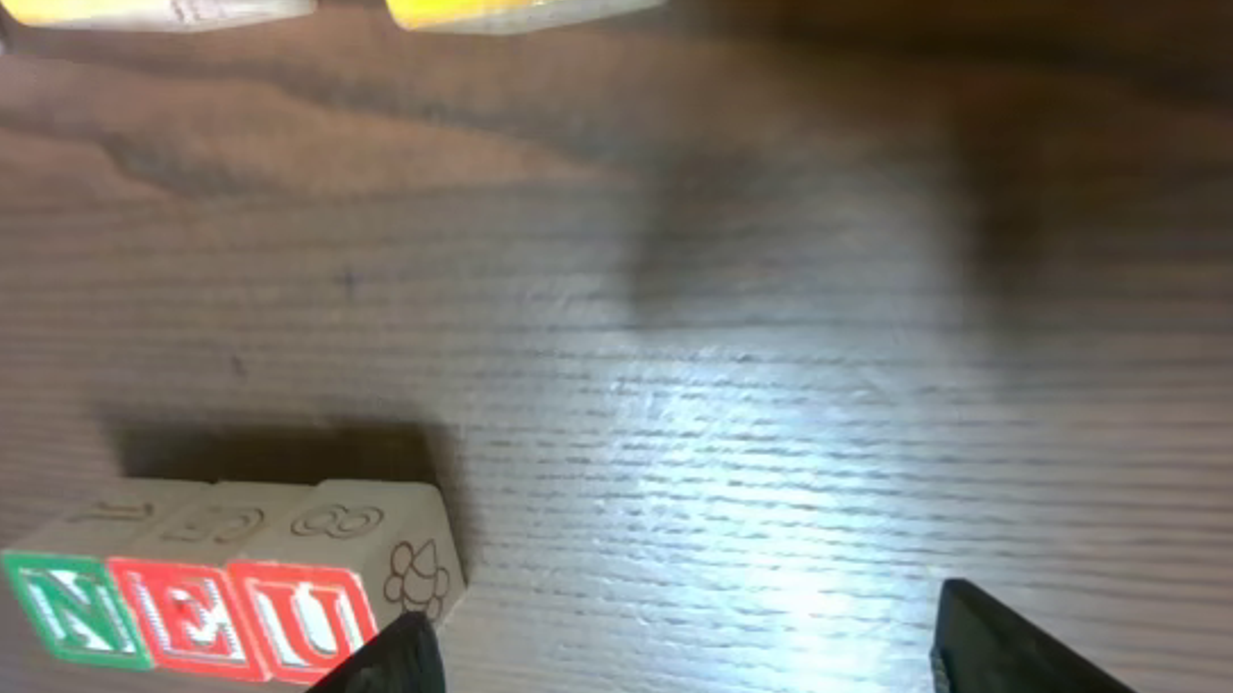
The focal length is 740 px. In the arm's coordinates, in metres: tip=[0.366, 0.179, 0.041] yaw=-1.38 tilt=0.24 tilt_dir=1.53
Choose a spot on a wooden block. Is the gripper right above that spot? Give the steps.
Wooden block: at (53, 562)
Going straight down, the gripper lands at: (728, 476)
Offset right in the picture ≈ -0.137 m
Offset up in the picture ≈ -0.022 m
Picture right, in the arm's axes = (cos(yaw), sin(yaw)) = (cos(-1.38), sin(-1.38)) = (0.190, -0.982)
Picture up, in the arm's axes = (-sin(yaw), cos(yaw)) = (0.982, 0.190)
Move = offset right × picture right + offset up × picture up = -0.137 × (0.190, -0.982) + (-0.022) × (0.982, 0.190) = (-0.048, 0.130) m
Goal = tip + move = (0.366, 0.179) + (-0.048, 0.130) = (0.318, 0.309) m
Distance to move = √((-0.048)² + 0.130²) = 0.139 m
Lined up (within 0.02 m)? 0.139 ≥ 0.02, so no
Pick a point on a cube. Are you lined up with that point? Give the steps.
Cube: at (169, 573)
Going straight down, the gripper lands at: (728, 476)
Offset right in the picture ≈ -0.107 m
Offset up in the picture ≈ -0.020 m
Picture right, in the arm's axes = (cos(yaw), sin(yaw)) = (cos(-1.38), sin(-1.38)) = (0.190, -0.982)
Picture up, in the arm's axes = (-sin(yaw), cos(yaw)) = (0.982, 0.190)
Move = offset right × picture right + offset up × picture up = -0.107 × (0.190, -0.982) + (-0.020) × (0.982, 0.190) = (-0.040, 0.101) m
Goal = tip + move = (0.366, 0.179) + (-0.040, 0.101) = (0.326, 0.280) m
Distance to move = √((-0.040)² + 0.101²) = 0.109 m
Lined up (within 0.02 m)? 0.109 ≥ 0.02, so no
